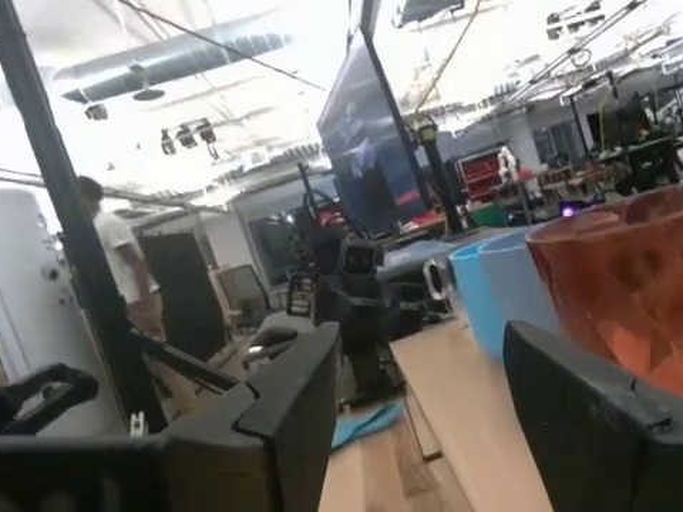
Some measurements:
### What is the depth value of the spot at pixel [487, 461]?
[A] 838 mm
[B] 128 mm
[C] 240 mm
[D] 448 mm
[C]

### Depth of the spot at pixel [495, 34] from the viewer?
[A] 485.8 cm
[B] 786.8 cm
[A]

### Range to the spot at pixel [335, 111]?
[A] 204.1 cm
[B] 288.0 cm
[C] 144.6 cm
[C]

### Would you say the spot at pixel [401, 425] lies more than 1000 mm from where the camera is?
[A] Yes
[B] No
[B]

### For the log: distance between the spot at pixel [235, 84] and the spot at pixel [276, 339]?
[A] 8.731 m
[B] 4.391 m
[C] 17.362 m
[B]

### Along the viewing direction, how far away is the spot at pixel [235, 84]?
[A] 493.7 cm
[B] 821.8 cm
[A]

